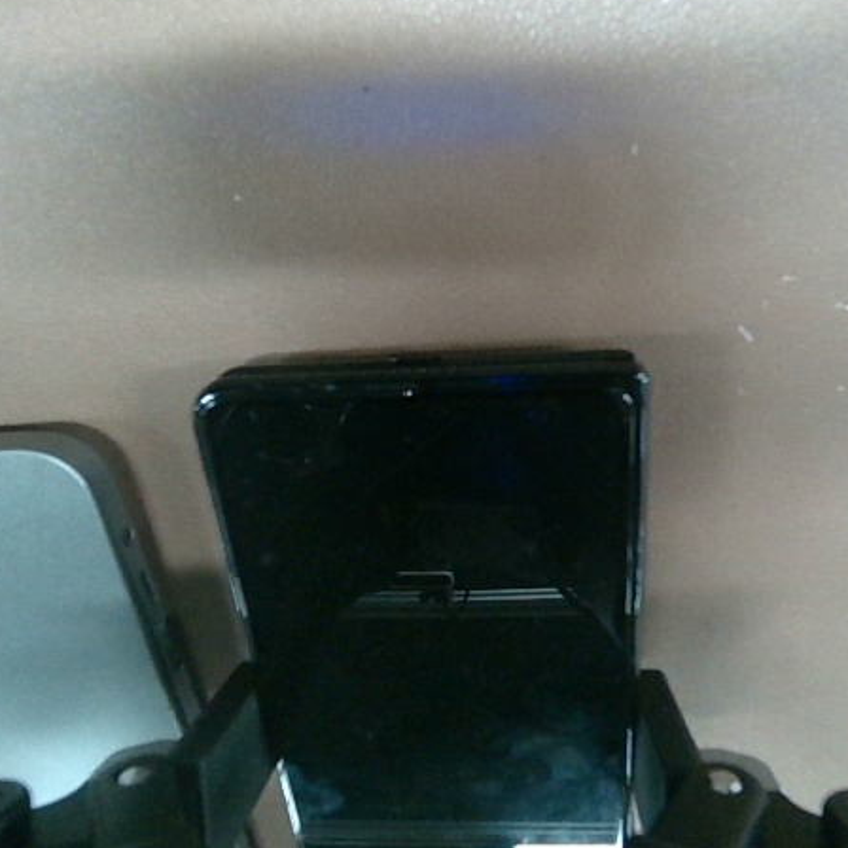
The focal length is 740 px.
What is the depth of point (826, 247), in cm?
11.6
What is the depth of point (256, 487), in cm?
11.8
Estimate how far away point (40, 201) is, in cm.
11.4
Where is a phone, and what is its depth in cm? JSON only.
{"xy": [432, 521], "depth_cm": 12.0}
